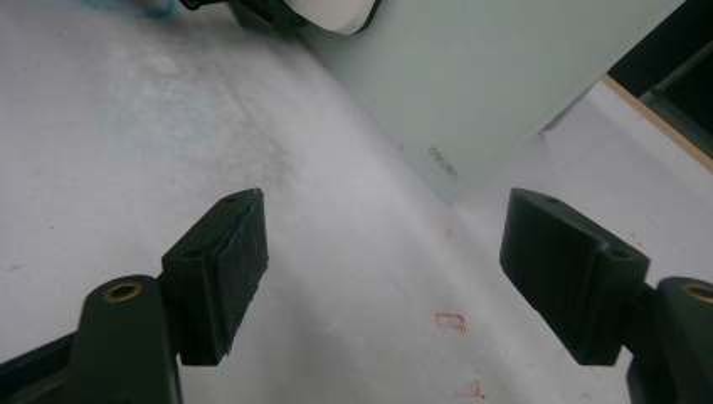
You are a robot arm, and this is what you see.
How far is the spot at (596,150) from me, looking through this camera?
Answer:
11.3 inches
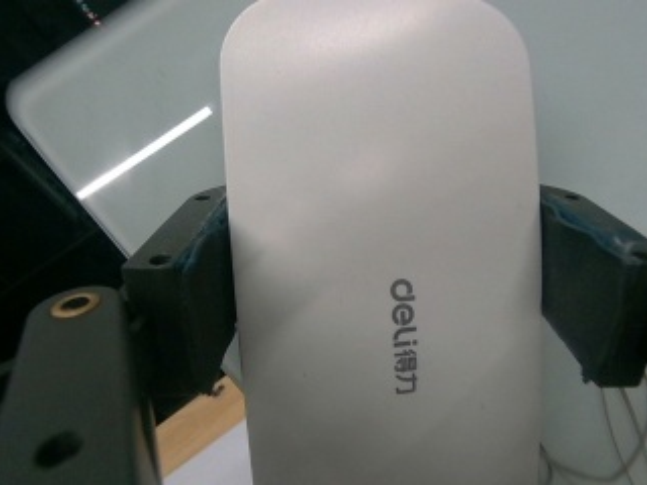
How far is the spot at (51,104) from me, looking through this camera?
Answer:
4.2 inches
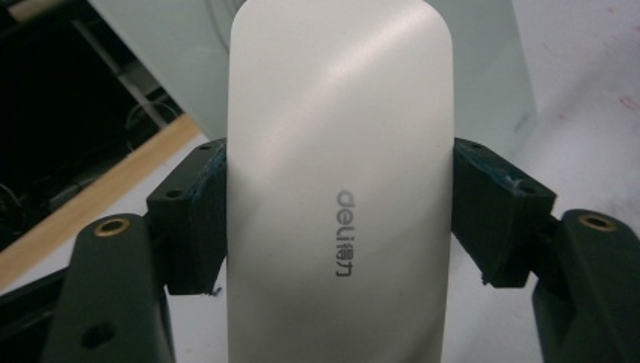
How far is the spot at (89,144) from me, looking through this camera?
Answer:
56.0 inches
